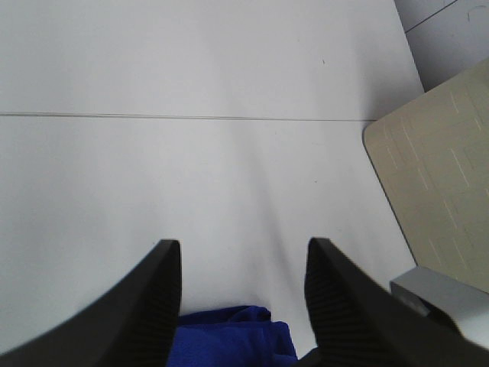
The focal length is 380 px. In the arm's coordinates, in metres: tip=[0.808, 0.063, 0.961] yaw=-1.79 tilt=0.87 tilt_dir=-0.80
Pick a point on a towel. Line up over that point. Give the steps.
Towel: pixel (237, 336)
Spot straight below the gripper: (76, 282)
Gap right in the picture ≈ 0.136 m
Gap up in the picture ≈ -0.045 m
Picture right, in the arm's axes = (cos(yaw), sin(yaw)) = (cos(-1.79), sin(-1.79)) = (-0.217, -0.976)
Picture up, in the arm's axes = (-sin(yaw), cos(yaw)) = (0.976, -0.217)
Move = gap right * picture right + gap up * picture up = 0.136 * (-0.217, -0.976) + (-0.045) * (0.976, -0.217) = (-0.073, -0.123) m
Target = tip + move = (0.808, 0.063) + (-0.073, -0.123) = (0.735, -0.060) m
Distance to move = sqrt((-0.073)^2 + (-0.123)^2) = 0.143 m
Already lined up (within 0.02 m)? 0.143 >= 0.02, so no
